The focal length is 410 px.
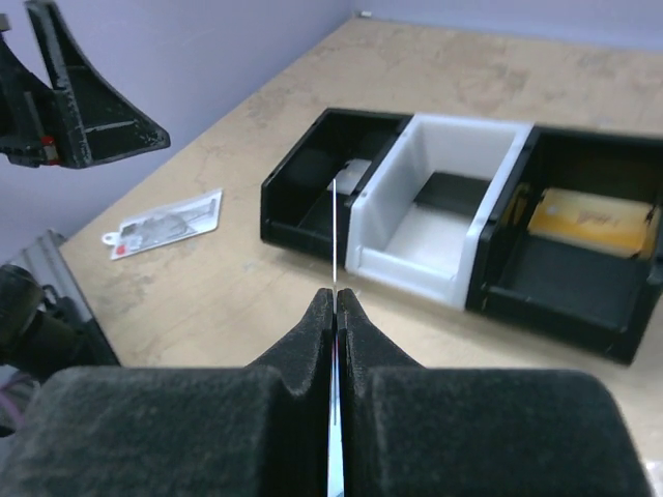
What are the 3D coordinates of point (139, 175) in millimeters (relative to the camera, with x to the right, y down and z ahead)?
(-355, -140, 721)

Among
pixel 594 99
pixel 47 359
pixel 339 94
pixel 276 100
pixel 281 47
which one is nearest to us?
pixel 47 359

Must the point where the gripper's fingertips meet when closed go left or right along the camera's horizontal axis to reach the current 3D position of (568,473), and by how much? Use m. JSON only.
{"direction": "right", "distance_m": 0.018}

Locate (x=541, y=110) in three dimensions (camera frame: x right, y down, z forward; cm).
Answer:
(24.9, -17.6, 49.5)

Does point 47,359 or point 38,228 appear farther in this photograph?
point 38,228

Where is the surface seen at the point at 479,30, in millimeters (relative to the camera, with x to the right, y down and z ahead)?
(235, -374, 673)

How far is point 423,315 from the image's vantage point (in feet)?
1.243

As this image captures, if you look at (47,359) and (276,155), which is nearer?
(47,359)

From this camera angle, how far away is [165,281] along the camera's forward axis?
0.522 m

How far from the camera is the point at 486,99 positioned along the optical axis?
1.769 feet

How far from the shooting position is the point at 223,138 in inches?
27.40

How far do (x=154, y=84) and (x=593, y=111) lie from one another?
65.3 centimetres

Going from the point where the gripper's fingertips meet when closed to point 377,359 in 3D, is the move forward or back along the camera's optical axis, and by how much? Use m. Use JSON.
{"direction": "back", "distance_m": 0.066}

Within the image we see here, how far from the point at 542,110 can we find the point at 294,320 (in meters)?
0.390

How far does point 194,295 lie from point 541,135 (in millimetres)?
410

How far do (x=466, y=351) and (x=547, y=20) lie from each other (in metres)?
0.529

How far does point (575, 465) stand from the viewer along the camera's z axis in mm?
30

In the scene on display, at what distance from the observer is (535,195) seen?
0.389 metres

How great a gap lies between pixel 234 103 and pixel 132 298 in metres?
0.442

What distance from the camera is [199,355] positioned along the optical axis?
0.433m

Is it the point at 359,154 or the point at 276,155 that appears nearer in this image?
the point at 359,154

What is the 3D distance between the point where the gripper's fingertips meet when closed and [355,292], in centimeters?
27.0

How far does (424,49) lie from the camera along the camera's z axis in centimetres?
66.7

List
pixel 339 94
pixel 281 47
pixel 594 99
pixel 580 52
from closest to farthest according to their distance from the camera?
pixel 594 99 < pixel 580 52 < pixel 339 94 < pixel 281 47

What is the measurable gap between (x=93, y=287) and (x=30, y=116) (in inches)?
14.23

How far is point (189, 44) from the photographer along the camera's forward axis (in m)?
0.688

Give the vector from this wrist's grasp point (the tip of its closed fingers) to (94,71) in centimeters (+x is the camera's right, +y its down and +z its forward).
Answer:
(-16.0, -13.6, 11.6)
